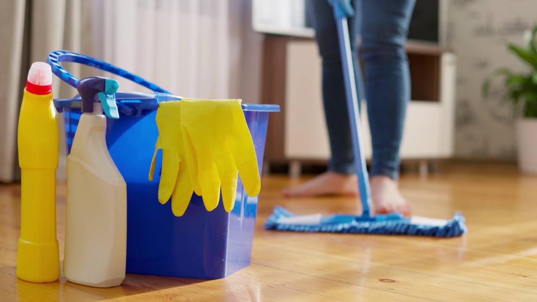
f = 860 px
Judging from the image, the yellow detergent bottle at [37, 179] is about 11.5 in long.
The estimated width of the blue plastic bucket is 10.9 in.
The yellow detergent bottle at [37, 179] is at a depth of 45.0 in.
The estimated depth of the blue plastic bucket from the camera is 47.9 in.
